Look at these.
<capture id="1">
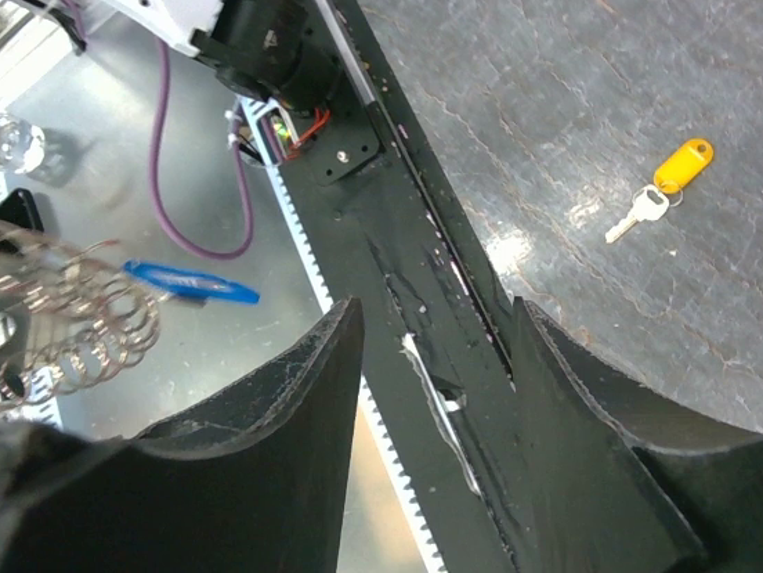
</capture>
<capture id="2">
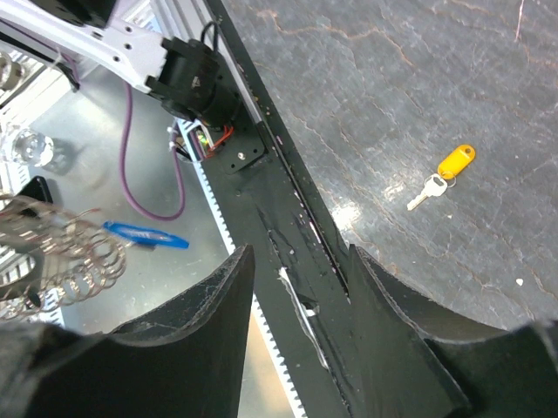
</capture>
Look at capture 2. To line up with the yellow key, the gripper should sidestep right.
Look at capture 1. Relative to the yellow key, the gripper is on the left.
